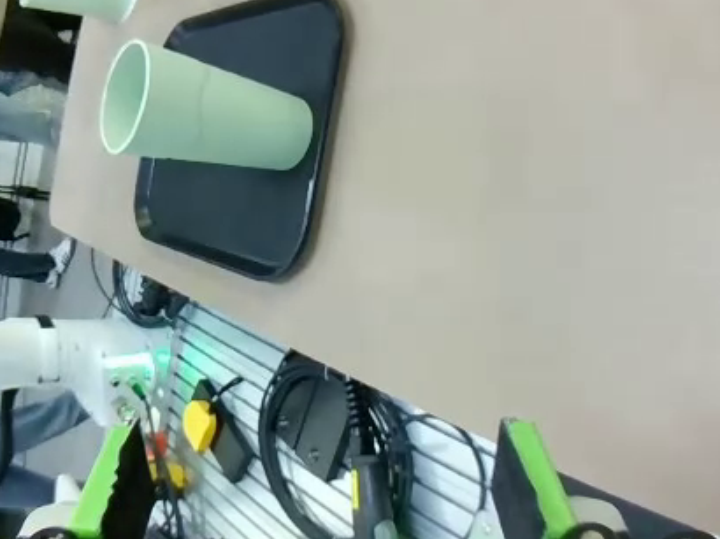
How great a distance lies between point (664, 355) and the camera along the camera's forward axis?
1.020ft

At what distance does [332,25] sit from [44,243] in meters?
3.99

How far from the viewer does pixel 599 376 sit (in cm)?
33.8

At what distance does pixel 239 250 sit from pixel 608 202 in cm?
35.8

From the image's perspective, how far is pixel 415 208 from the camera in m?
0.44

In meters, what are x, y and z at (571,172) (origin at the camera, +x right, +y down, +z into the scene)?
(0.124, -0.056, 0.357)

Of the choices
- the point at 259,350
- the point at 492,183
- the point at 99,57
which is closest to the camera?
the point at 492,183

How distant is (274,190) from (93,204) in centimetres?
45.6

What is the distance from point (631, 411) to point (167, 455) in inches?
31.22

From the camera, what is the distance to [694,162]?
0.30 meters

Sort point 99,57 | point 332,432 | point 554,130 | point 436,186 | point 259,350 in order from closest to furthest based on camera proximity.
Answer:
point 554,130 → point 436,186 → point 332,432 → point 259,350 → point 99,57

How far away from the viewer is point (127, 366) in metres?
0.95

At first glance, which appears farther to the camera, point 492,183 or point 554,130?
point 492,183

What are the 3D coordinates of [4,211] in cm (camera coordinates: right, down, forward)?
(-226.2, -36.6, 362.2)

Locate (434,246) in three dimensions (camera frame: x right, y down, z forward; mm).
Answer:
(51, -15, 429)

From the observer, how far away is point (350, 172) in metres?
0.49

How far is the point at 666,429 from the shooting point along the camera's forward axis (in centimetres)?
30.6

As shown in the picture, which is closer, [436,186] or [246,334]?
[436,186]

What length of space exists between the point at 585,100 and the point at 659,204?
77 millimetres

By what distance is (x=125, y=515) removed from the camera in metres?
0.12

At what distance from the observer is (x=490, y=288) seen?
1.297ft

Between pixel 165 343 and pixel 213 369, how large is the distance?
0.417ft
